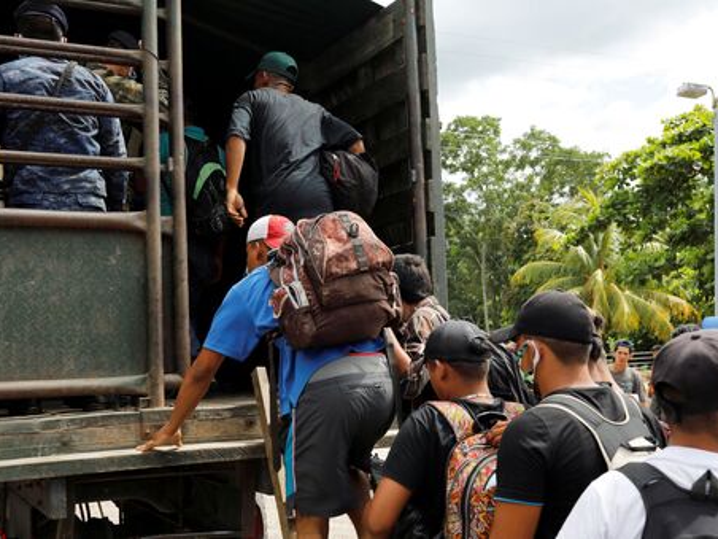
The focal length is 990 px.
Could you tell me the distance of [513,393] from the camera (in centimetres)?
348

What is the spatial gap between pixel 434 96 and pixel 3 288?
228cm

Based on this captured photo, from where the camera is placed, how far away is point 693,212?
16.5 m

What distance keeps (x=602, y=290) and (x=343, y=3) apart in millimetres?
24315

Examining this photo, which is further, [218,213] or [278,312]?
[218,213]

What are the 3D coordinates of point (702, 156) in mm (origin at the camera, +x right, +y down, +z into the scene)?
(5620, -1843, 16311)

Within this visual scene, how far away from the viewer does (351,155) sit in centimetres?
489

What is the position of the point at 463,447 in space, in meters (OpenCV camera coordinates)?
(0.30, 0.51, 2.82)

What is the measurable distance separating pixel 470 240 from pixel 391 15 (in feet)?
124

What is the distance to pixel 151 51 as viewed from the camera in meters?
3.91

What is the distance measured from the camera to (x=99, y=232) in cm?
374

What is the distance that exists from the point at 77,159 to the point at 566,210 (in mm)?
32324

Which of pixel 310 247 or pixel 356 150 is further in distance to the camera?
pixel 356 150

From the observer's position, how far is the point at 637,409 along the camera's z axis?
107 inches

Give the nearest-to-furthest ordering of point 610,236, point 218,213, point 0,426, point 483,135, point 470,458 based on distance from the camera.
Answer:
point 470,458 < point 0,426 < point 218,213 < point 610,236 < point 483,135

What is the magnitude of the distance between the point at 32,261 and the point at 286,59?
6.16 ft

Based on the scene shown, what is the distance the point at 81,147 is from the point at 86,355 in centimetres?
85

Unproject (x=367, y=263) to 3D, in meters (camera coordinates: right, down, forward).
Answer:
(0.03, -0.02, 3.45)

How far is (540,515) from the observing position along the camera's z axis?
245 cm

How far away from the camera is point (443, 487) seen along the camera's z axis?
297 centimetres

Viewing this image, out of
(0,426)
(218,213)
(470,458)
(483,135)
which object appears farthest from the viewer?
(483,135)

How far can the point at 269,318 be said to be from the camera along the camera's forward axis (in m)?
3.51

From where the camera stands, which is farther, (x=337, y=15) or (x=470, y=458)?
(x=337, y=15)
